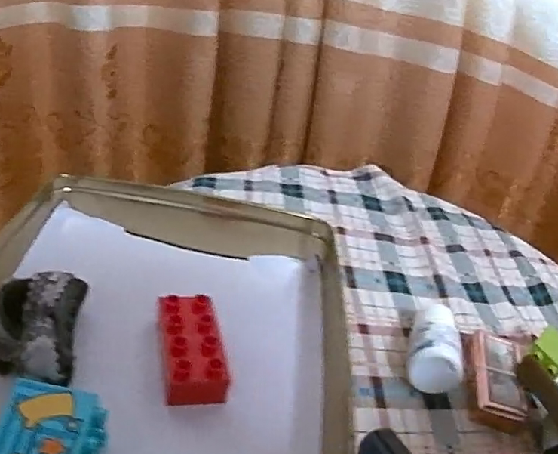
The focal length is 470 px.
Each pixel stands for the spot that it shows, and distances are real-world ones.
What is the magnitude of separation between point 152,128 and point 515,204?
2.118 ft

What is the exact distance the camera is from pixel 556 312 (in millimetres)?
372

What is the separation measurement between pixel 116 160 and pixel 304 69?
0.290 metres

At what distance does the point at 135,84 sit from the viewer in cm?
59.9

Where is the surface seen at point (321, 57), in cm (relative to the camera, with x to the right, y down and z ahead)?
(6.4, -22.1, 57.6)

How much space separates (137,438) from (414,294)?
243 millimetres

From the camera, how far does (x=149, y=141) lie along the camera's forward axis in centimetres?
66.2

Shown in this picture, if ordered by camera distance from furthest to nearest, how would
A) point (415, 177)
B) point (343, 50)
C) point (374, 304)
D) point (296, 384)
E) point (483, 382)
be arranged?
point (415, 177) → point (343, 50) → point (374, 304) → point (483, 382) → point (296, 384)

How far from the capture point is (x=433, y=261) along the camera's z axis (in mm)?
389

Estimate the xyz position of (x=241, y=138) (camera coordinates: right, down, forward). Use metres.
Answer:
(-0.048, -0.123, 0.634)

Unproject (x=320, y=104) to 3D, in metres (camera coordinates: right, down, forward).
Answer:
(0.061, -0.163, 0.604)

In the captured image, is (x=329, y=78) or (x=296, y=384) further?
(x=329, y=78)

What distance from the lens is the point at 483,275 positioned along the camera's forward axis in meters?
0.396

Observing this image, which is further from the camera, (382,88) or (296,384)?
(382,88)

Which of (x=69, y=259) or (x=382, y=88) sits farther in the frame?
(x=382, y=88)

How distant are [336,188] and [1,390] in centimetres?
35.4

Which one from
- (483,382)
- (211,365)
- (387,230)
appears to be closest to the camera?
(211,365)

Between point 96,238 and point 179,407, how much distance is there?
0.143 metres

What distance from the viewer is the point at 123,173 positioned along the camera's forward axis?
0.648 metres

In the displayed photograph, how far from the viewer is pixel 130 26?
1.826 ft

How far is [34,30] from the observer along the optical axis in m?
0.566

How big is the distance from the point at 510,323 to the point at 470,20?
17.32 inches

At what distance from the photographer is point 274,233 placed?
0.320m
